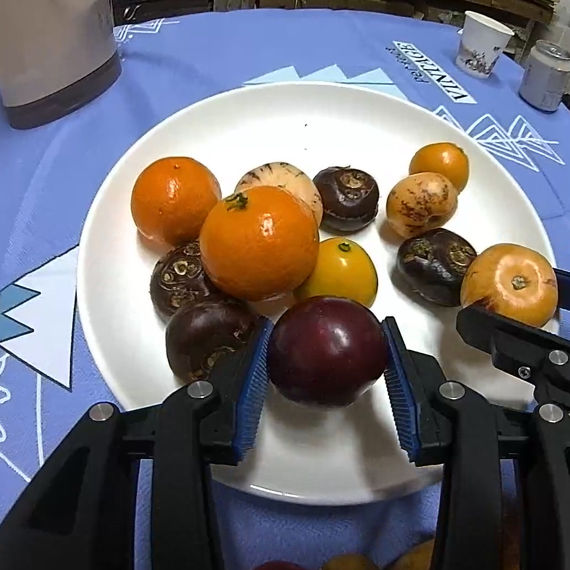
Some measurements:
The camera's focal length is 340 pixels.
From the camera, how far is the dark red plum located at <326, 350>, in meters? Depth: 0.096 meters.
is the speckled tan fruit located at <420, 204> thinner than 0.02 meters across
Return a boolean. false
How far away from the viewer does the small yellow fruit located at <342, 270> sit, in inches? I'd estimate 5.4 inches.
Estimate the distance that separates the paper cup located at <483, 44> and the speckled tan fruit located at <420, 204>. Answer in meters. That's roughly 0.350 meters.
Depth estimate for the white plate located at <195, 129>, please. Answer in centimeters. Close to 20.5 centimeters.
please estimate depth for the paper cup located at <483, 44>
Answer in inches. The camera is 14.3 inches from the paper cup located at <483, 44>.
